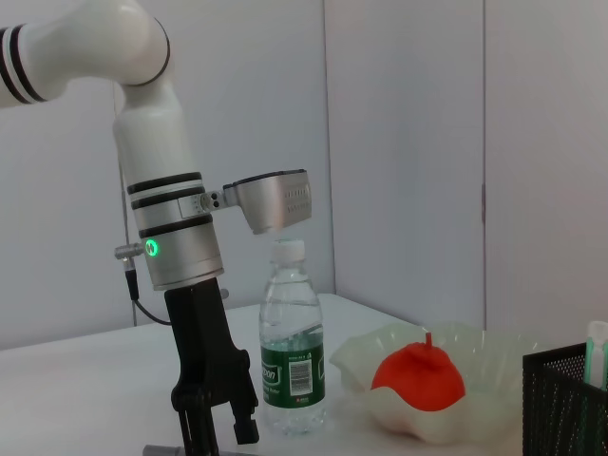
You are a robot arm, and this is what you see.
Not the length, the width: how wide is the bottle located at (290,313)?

2.3 inches.

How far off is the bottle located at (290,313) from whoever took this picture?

20.7 inches.

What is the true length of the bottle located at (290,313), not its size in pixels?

7.1 inches.

